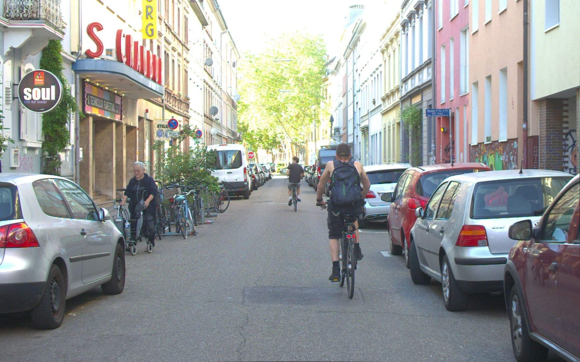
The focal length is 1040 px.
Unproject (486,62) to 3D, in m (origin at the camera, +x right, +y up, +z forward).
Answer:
(5.71, 3.29, 29.74)

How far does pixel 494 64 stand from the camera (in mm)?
28681

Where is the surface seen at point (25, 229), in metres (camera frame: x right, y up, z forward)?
(-2.36, -0.47, 9.32)

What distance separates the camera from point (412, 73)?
5069 centimetres

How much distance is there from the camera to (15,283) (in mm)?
9181

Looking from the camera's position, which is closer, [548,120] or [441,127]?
[548,120]

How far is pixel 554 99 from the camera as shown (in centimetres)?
2208

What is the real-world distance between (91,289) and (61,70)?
1627 cm

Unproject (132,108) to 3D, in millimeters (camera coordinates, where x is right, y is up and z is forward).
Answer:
(-5773, 2535, 38309)

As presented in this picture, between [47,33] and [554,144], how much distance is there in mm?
11570

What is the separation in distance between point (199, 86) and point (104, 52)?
34132 millimetres

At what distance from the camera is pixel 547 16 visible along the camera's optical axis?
22.4m

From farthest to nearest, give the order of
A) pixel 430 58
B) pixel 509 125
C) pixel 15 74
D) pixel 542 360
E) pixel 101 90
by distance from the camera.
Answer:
pixel 430 58
pixel 101 90
pixel 509 125
pixel 15 74
pixel 542 360

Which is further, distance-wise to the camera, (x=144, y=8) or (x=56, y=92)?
(x=144, y=8)

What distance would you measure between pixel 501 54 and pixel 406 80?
25667mm

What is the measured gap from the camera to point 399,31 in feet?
187

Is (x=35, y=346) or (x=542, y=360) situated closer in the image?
(x=542, y=360)

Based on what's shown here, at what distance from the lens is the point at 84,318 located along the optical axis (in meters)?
10.5

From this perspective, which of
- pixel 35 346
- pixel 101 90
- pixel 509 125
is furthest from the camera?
pixel 101 90

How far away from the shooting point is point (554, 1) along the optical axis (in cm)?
2178

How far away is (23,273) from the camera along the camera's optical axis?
9183 millimetres

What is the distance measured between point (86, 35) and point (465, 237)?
71.0ft

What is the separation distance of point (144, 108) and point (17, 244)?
3251cm
